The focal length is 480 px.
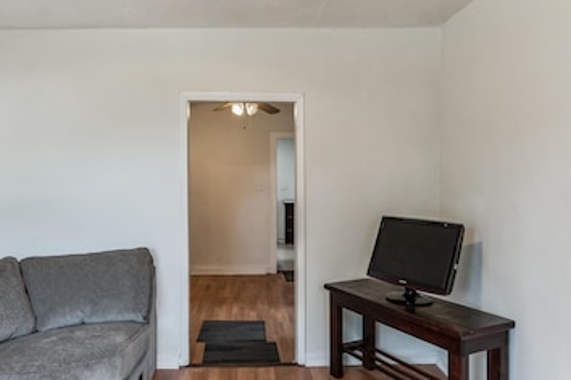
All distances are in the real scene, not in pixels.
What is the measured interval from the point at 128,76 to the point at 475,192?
2470 millimetres

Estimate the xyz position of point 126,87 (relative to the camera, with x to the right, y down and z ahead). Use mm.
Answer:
(-1149, -738, 3393)

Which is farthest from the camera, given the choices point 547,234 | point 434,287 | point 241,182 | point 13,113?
point 241,182

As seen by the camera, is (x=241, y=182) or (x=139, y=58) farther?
(x=241, y=182)

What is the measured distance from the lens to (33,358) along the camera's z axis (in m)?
2.34

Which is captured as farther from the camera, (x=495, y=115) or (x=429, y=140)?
(x=429, y=140)

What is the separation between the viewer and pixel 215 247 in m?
6.58

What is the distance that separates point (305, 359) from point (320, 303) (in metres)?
0.42

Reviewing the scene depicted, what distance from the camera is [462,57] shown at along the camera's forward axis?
3.19 metres

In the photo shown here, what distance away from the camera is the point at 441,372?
3435 mm

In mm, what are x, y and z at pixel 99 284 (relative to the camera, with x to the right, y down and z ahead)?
(-1200, 605, 3020)

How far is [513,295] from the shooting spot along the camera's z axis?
254 cm

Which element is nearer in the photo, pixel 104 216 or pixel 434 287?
pixel 434 287

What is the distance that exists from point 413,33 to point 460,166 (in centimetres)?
106

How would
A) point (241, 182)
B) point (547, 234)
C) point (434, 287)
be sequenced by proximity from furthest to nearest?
1. point (241, 182)
2. point (434, 287)
3. point (547, 234)

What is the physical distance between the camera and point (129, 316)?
2995mm

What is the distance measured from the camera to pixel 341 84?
3511mm

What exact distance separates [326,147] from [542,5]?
63.6 inches

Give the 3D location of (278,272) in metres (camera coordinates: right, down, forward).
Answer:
(-0.11, 1.15, 6.62)

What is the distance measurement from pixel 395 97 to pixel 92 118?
2.20 metres

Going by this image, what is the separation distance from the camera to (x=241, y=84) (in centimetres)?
344

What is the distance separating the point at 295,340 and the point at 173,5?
8.23ft

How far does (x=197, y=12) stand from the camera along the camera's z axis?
3.05 m
